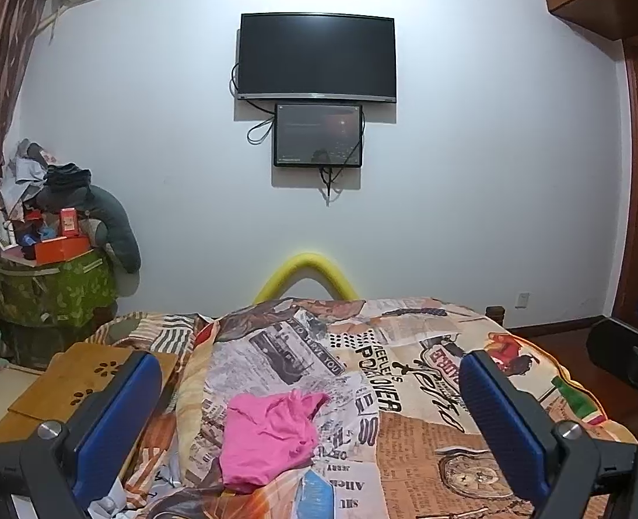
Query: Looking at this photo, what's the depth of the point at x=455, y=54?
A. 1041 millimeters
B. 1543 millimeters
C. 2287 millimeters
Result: B.
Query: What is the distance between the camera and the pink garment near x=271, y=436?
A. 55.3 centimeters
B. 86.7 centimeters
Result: A.
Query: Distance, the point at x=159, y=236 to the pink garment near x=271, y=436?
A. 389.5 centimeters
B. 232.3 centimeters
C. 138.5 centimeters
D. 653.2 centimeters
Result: C.
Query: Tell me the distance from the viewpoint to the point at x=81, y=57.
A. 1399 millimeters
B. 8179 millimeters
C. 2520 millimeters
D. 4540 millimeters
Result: A.
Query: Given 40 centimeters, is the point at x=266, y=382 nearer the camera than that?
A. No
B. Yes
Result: A.
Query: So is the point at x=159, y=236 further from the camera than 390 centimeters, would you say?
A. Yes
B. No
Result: B.
